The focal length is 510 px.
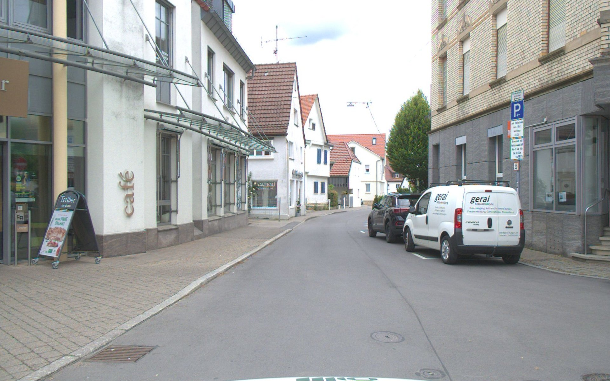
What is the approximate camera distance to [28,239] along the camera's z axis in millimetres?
11689

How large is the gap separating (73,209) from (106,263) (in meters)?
1.31

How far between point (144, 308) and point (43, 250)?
439 cm

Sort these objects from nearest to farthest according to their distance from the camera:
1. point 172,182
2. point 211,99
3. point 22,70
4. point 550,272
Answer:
point 22,70 < point 550,272 < point 172,182 < point 211,99

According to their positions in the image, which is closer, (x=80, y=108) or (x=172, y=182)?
(x=80, y=108)

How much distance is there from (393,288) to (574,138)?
260 inches

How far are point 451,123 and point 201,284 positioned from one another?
14819mm

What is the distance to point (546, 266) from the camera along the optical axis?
1085cm

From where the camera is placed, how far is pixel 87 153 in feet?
37.2

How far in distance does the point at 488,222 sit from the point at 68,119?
920 centimetres

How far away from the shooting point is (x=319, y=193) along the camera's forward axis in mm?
49739

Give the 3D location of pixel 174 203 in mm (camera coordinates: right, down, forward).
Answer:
(-3823, 431, 14468)

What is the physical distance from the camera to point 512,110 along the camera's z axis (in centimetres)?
1261

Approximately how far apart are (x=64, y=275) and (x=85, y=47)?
12.9 ft

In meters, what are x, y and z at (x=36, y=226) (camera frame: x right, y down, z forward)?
(-5.61, 0.77, 10.52)

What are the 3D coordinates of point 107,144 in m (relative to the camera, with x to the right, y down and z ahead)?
(-4.45, -0.90, 11.26)

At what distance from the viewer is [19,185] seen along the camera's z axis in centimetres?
1022

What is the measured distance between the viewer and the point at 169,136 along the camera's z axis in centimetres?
1429

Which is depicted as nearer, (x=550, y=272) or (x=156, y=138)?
(x=550, y=272)

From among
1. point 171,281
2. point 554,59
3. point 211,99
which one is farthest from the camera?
point 211,99

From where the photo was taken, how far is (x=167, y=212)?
47.5 ft

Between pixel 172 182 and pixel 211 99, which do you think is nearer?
pixel 172 182

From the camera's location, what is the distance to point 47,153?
35.2 feet
